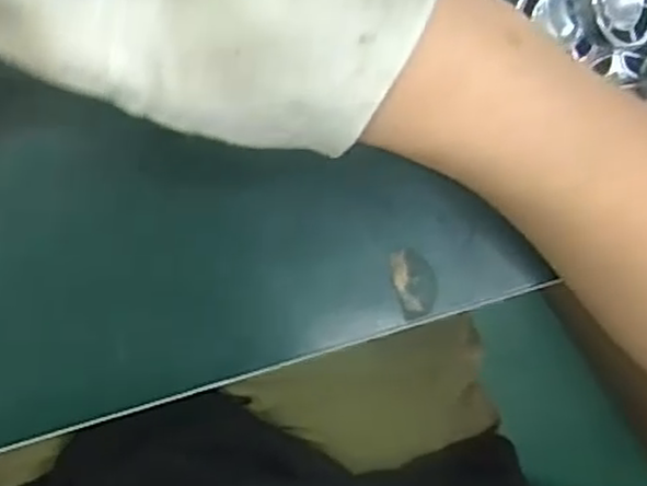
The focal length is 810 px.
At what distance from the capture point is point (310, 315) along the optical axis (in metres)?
0.339

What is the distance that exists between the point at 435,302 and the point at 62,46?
0.643ft

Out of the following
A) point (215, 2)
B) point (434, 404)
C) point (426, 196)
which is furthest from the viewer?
point (434, 404)

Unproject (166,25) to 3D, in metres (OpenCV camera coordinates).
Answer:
(-0.038, -0.053, 0.193)

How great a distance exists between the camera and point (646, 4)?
0.325 metres

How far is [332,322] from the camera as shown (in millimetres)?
339

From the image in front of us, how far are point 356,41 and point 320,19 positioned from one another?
0.45 inches

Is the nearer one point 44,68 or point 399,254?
point 44,68

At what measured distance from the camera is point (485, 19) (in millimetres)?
222

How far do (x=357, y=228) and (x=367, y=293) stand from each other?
2.7cm

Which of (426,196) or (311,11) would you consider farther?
(426,196)

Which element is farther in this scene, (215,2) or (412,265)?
(412,265)

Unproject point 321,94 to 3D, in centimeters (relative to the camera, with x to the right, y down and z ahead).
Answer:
(-0.1, -3.8, 20.7)

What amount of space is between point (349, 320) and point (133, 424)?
0.149 meters

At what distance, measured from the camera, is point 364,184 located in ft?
1.086

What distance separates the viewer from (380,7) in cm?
20.2

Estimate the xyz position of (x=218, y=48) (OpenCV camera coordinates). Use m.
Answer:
(-0.026, -0.048, 0.195)

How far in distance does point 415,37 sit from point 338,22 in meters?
0.022

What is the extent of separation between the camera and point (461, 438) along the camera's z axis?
474mm

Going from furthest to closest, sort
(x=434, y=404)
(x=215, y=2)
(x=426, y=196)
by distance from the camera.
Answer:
1. (x=434, y=404)
2. (x=426, y=196)
3. (x=215, y=2)

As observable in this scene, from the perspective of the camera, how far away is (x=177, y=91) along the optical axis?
0.662 ft

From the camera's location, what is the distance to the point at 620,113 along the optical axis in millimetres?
257

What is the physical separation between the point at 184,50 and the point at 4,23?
0.151 ft
